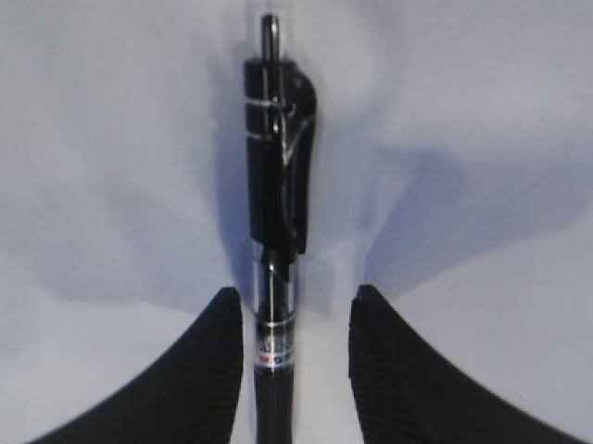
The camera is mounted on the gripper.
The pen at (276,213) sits 1.0 inches from the gripper's fingertips.
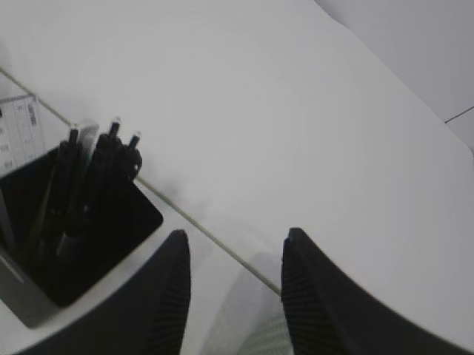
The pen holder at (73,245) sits 5.1 inches from the gripper's fingertips.
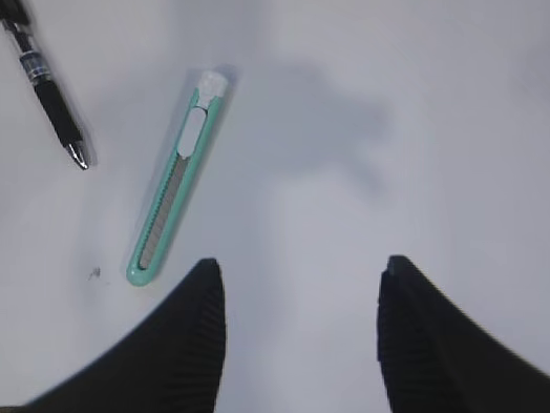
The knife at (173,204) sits 7.2 inches from the gripper's fingertips.
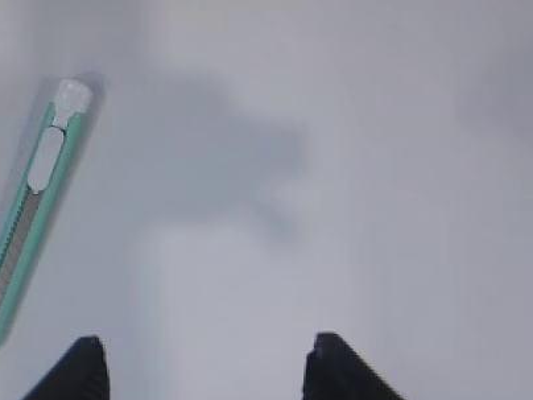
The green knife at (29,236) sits 7.2 inches from the gripper's fingertips.
